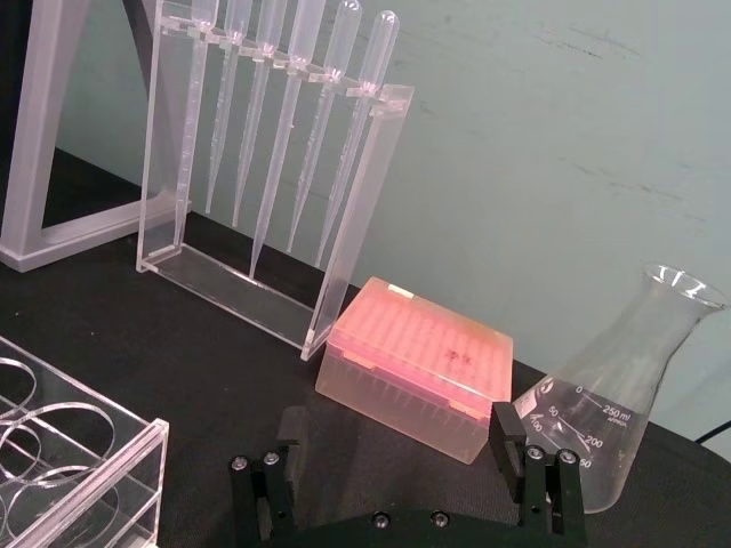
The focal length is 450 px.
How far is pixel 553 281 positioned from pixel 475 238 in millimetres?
131

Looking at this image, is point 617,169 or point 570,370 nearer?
point 570,370

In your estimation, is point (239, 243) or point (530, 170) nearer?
point (239, 243)

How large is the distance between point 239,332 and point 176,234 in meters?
0.097

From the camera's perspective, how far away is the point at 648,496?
0.309 meters

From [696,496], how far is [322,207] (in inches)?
23.14

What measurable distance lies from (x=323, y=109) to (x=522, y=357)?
60.5 cm

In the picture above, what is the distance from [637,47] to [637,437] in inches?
18.45

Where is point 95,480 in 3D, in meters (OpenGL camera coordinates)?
(-0.076, -0.058, -0.126)

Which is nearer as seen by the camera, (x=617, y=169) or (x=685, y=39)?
(x=685, y=39)

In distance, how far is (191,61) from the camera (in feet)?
0.912

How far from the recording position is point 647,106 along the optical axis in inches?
21.13

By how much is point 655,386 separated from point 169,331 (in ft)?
0.986

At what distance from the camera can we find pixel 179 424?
9.64 inches

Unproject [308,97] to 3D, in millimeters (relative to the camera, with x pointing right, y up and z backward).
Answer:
(-83, 267, -673)

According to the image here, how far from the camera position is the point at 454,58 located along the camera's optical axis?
1.917 ft

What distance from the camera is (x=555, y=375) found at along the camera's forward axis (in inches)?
11.18

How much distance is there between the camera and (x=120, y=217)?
14.92 inches

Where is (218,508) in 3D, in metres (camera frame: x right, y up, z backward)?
(-0.070, -0.112, -0.213)

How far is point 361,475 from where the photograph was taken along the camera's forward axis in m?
0.252

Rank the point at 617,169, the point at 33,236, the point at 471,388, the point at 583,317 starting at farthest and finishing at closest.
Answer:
the point at 583,317, the point at 617,169, the point at 33,236, the point at 471,388

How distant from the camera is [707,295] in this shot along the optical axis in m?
0.230

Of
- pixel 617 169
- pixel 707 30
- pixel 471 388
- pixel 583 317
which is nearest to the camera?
pixel 471 388
